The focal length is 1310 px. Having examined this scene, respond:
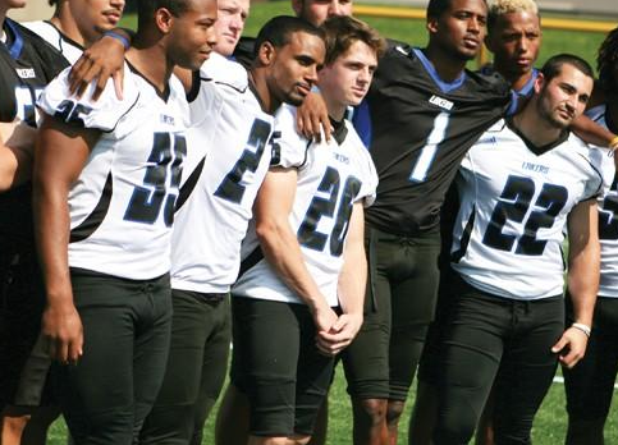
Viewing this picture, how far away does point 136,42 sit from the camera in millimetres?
3642

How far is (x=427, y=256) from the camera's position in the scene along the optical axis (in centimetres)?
477

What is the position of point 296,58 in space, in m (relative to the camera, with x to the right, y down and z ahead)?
(-0.04, -0.52, 4.19)

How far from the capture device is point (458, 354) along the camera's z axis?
15.4 feet

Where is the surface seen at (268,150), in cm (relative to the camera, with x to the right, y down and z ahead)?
(-13, -23, 417)

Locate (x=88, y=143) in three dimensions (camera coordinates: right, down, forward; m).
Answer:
(-0.57, -0.21, 3.44)

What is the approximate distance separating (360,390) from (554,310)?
2.58ft

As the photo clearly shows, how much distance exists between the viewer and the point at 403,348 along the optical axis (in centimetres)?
480

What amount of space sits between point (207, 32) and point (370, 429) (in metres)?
1.65

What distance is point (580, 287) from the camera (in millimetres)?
4768

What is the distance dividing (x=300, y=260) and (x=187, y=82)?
0.67 m

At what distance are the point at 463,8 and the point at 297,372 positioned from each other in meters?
1.44

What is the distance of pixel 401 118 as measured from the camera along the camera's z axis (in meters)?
4.80

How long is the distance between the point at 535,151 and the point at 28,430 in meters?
2.02

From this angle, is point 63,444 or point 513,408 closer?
point 513,408

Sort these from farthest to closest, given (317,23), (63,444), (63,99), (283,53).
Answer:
(63,444) → (317,23) → (283,53) → (63,99)

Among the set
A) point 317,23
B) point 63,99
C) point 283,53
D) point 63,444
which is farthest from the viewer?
point 63,444

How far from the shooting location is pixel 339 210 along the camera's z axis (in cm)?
438

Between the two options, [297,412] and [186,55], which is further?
[297,412]

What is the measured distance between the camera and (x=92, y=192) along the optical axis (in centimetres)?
352

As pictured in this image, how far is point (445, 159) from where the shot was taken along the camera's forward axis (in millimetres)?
4814

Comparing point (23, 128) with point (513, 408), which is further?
point (513, 408)

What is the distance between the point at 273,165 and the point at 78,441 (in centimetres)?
115
